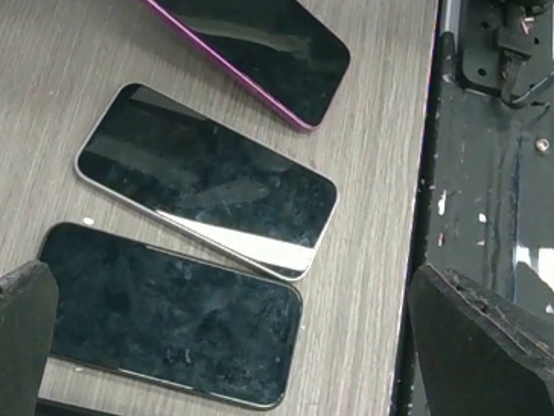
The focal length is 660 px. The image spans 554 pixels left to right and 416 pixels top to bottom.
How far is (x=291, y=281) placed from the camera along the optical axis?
1.270 feet

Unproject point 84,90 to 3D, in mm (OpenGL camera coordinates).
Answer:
(-116, 70, -390)

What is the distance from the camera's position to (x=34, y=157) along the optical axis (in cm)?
37.0

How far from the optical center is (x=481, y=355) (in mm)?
109

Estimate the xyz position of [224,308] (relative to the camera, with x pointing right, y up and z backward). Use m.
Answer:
(-0.029, -0.055, -0.363)

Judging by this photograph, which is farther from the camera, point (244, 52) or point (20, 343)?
point (244, 52)

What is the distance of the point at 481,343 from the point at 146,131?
30.4 cm

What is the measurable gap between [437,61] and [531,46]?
6.8 cm

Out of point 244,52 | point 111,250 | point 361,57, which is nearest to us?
point 111,250

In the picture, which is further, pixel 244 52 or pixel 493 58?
pixel 493 58

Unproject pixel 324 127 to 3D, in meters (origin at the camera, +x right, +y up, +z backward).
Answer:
(0.030, 0.052, -0.424)

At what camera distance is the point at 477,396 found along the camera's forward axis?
4.39 inches

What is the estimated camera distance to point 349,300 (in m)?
0.39

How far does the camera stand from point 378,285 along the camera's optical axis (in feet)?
1.31

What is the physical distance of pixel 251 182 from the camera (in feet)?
1.28

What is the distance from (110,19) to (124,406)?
0.23 m

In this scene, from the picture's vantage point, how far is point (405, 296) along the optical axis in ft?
1.32

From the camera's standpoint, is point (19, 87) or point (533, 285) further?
point (533, 285)

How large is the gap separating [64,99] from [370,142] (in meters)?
0.19

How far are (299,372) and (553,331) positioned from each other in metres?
0.28

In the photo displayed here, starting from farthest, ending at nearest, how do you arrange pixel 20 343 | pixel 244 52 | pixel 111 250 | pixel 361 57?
pixel 361 57, pixel 244 52, pixel 111 250, pixel 20 343

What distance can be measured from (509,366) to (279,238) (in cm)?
28.7

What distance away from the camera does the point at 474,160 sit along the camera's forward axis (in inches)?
17.44
